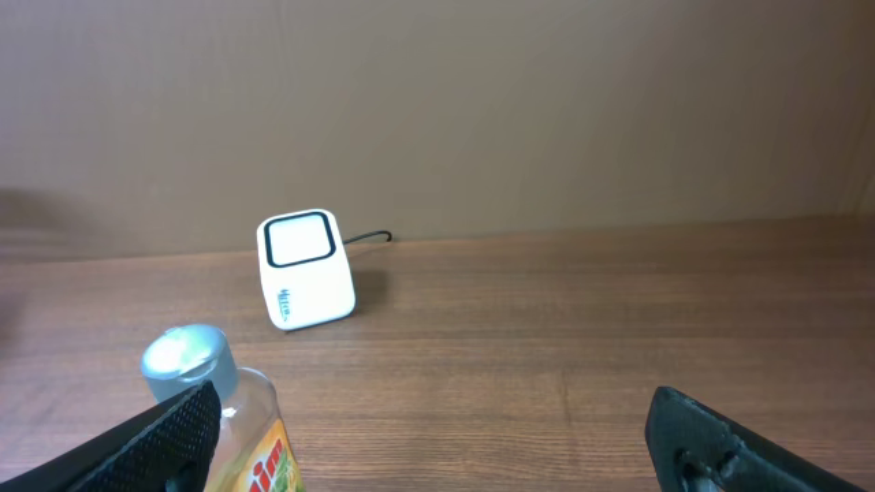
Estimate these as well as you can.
**Question:** Splitting the image down the middle, would the right piece hold less or more of the yellow bottle located at (186, 357) than the left piece?
**Answer:** Less

**Question:** If the left side of the image is trimmed away right up to the gripper, is the yellow bottle located at (186, 357) removed?
**Answer:** Yes

**Question:** If a lamp at the camera lit two equally pale objects, which would get less light, the white scanner or the yellow bottle located at (186, 357)?
**Answer:** The white scanner

**Question:** For an observer way out past the white scanner and the yellow bottle located at (186, 357), facing the camera, which would be the foreground object, the white scanner or the yellow bottle located at (186, 357)?
**Answer:** The white scanner

